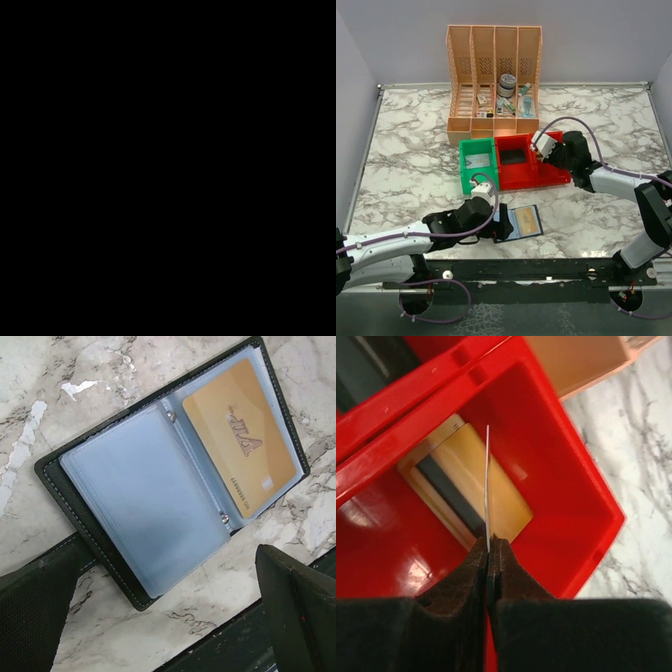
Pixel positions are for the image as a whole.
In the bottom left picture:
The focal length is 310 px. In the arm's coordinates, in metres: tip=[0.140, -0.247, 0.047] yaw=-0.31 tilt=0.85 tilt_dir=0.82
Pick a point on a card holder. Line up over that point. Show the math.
Card holder: pixel (143, 496)
Going straight down, the gripper lands at: (145, 539)
Error right in the picture ≈ -0.001 m
Error up in the picture ≈ 0.024 m
Picture right, in the arm's axes = (cos(yaw), sin(yaw)) = (cos(-0.31), sin(-0.31)) = (0.952, -0.305)
Picture up, in the arm's axes = (-sin(yaw), cos(yaw)) = (0.305, 0.952)
Move = error right · picture right + error up · picture up = -0.001 · (0.952, -0.305) + 0.024 · (0.305, 0.952) = (0.006, 0.023) m
Target = tip + move = (0.140, -0.247) + (0.006, 0.023) = (0.146, -0.224) m
Length of the move = √(0.006² + 0.023²) = 0.024 m
Lined up before the move (within 0.02 m)? 0.024 ≥ 0.02, so no
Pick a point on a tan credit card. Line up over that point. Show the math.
Tan credit card: pixel (241, 436)
Going straight down, the gripper lands at: (145, 539)
Error right in the picture ≈ 0.062 m
Error up in the picture ≈ 0.059 m
Picture right, in the arm's axes = (cos(yaw), sin(yaw)) = (cos(-0.31), sin(-0.31)) = (0.952, -0.305)
Picture up, in the arm's axes = (-sin(yaw), cos(yaw)) = (0.305, 0.952)
Move = error right · picture right + error up · picture up = 0.062 · (0.952, -0.305) + 0.059 · (0.305, 0.952) = (0.077, 0.037) m
Target = tip + move = (0.140, -0.247) + (0.077, 0.037) = (0.217, -0.210) m
Length of the move = √(0.077² + 0.037²) = 0.085 m
Lined up before the move (within 0.02 m)? 0.085 ≥ 0.02, so no
